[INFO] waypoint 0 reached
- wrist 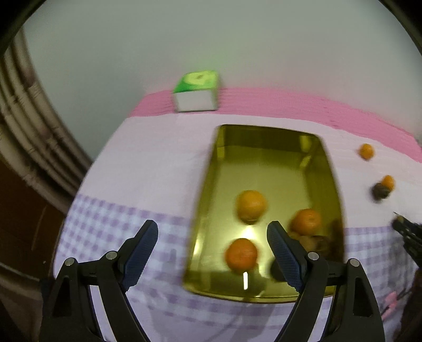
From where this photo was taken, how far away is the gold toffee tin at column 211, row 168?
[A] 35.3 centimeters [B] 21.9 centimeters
B
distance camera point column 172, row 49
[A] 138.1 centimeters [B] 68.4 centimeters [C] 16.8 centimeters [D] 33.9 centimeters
D
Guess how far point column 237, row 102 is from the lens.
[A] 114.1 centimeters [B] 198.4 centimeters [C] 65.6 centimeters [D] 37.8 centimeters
D
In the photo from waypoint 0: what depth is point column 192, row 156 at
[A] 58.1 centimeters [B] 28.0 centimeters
B
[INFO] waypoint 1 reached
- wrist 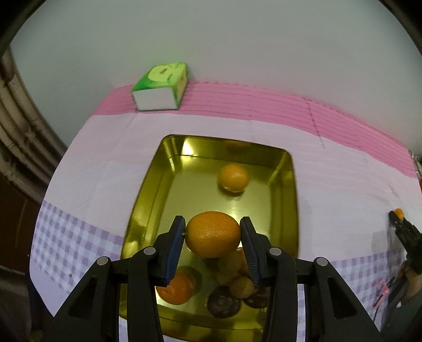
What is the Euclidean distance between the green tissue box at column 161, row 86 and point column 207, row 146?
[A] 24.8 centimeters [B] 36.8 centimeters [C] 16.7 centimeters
C
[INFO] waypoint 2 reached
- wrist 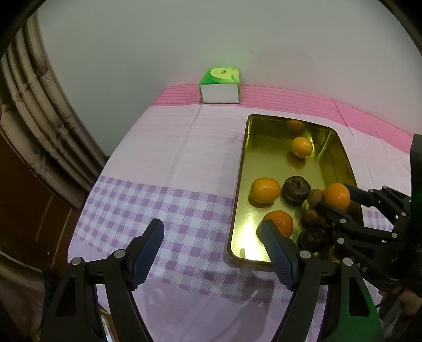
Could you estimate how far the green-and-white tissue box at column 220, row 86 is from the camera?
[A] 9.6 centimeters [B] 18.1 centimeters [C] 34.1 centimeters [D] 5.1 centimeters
C
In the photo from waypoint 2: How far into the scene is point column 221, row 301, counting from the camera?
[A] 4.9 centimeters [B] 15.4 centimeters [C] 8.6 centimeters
B
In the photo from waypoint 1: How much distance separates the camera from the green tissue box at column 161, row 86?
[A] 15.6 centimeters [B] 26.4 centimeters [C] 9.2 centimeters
B
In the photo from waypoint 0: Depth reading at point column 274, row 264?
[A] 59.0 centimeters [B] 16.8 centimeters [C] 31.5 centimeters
B
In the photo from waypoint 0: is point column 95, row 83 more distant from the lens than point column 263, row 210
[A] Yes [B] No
A
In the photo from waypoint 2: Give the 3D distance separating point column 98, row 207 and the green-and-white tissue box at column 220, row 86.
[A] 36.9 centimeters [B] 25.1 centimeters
A
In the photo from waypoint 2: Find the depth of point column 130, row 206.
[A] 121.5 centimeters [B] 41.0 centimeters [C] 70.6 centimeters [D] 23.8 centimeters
D
